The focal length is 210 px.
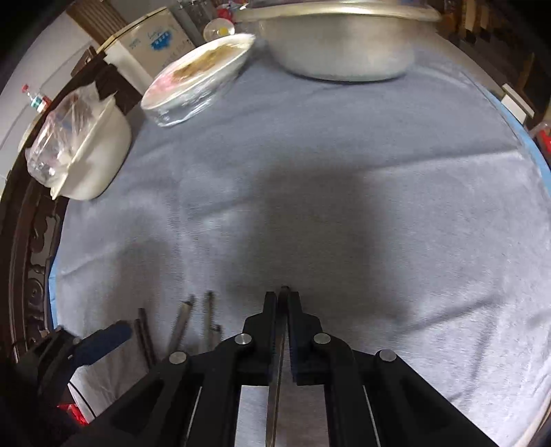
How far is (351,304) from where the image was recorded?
0.386 ft

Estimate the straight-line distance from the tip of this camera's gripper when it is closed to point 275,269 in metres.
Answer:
0.020

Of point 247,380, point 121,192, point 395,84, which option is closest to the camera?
point 247,380

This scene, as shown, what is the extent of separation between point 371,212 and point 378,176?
0.029 m

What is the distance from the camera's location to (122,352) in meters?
0.156

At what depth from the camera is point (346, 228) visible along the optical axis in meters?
0.130

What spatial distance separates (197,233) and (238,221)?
0.037m

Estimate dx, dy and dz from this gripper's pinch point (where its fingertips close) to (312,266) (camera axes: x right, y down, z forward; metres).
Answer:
(0.019, -0.022, 0.001)

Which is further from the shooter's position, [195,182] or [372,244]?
[195,182]

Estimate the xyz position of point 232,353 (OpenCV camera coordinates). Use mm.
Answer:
(-18, 43, 72)

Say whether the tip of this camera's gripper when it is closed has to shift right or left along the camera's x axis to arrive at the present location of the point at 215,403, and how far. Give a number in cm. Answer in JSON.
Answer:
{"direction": "left", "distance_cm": 2.0}

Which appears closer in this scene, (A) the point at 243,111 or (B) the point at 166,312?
(B) the point at 166,312

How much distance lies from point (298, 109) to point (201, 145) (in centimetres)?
10.0

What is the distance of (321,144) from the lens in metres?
0.151

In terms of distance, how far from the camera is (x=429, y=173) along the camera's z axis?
122mm

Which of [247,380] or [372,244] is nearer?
[247,380]

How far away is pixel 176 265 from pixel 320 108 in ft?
0.608

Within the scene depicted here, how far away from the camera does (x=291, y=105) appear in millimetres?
171

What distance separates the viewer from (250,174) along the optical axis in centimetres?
16.0

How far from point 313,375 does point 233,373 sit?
0.098ft

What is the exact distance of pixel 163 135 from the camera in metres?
0.218

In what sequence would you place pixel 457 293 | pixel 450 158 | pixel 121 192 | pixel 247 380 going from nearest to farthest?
pixel 247 380 < pixel 457 293 < pixel 450 158 < pixel 121 192

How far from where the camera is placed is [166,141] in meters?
0.211

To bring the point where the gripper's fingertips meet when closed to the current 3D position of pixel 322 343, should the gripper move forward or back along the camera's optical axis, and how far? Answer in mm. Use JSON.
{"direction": "back", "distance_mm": 52}

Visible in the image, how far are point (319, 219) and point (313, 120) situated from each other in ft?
0.305

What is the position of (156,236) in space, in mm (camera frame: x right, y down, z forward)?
(-114, -6, 173)

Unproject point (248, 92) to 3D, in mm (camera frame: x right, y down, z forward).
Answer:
(-34, -171, 194)
